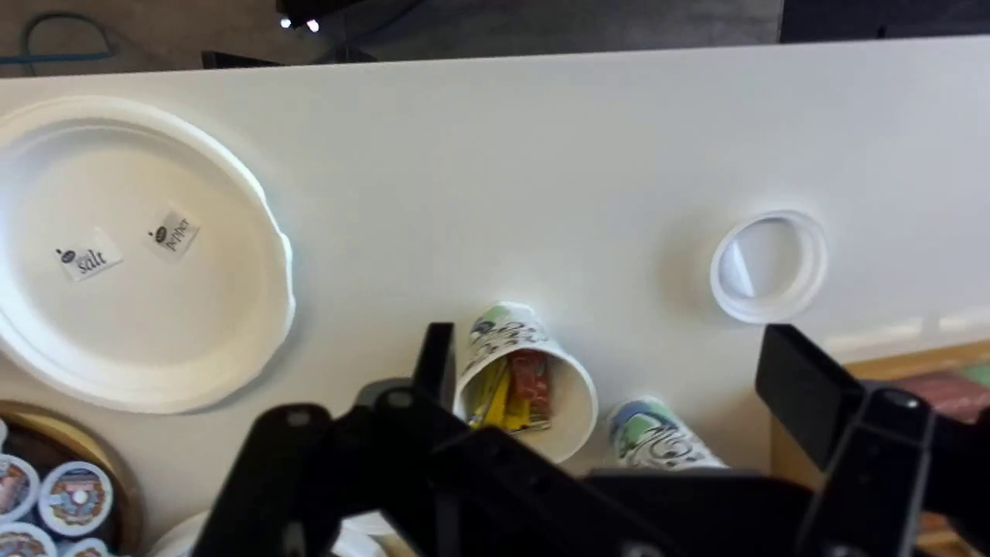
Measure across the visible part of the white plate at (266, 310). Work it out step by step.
True size ≈ 22.4 cm
Edge pixels: (147, 106), (147, 413)
Size in the image = 413 − 106 = 307 px
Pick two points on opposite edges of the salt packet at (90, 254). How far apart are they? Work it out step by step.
True size ≈ 4.0 cm
Edge pixels: (64, 267), (114, 244)
Size in the image = √((114 − 64)² + (267 − 244)²) = 55 px
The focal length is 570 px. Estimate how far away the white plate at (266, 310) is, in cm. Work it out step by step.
Depth = focal length × true size / size in the image = 570 × 22.4 / 307 = 41.6 cm
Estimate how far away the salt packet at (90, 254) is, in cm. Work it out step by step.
Depth = focal length × true size / size in the image = 570 × 4.0 / 55 = 41.5 cm
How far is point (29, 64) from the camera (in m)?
1.135
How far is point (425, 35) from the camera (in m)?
1.225
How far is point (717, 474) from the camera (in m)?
0.096
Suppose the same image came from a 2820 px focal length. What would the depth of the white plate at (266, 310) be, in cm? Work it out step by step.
Depth = focal length × true size / size in the image = 2820 × 22.4 / 307 = 205.8 cm
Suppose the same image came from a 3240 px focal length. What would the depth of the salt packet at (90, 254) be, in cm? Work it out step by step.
Depth = focal length × true size / size in the image = 3240 × 4.0 / 55 = 235.6 cm
